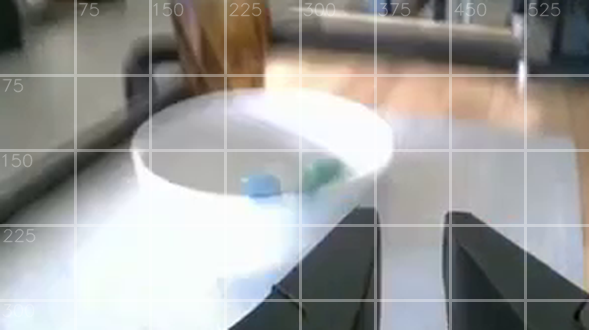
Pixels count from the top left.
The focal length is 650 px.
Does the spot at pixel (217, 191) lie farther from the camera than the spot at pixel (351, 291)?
Yes.
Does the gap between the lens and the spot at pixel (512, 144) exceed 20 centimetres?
Yes.
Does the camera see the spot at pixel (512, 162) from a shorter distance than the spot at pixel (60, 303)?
No.
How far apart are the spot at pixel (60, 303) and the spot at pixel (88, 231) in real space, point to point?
Roughly 7.1 centimetres.
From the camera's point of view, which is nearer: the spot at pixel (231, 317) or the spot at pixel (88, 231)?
The spot at pixel (231, 317).
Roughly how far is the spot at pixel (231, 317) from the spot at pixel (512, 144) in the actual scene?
Roughly 29.2 centimetres.
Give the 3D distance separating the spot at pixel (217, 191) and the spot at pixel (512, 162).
Roughly 23.0 centimetres.
